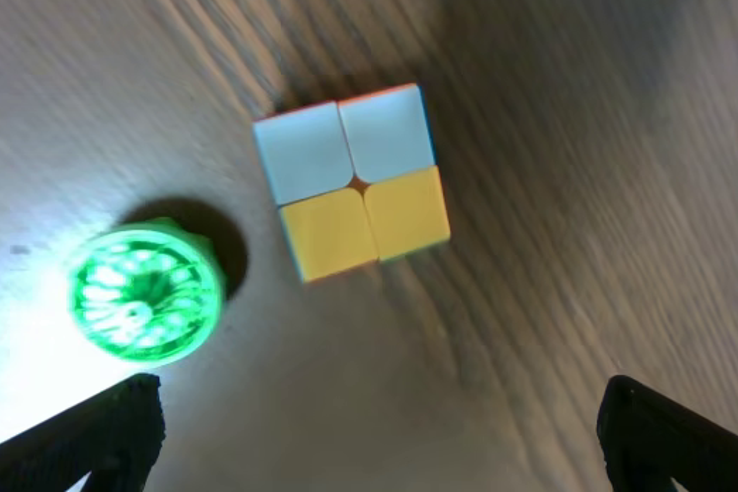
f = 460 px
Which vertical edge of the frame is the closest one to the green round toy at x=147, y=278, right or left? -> left
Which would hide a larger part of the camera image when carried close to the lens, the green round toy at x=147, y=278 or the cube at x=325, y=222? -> the green round toy
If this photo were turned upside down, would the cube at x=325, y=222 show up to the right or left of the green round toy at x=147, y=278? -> left
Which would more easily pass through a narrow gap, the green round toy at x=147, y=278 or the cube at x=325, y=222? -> the cube
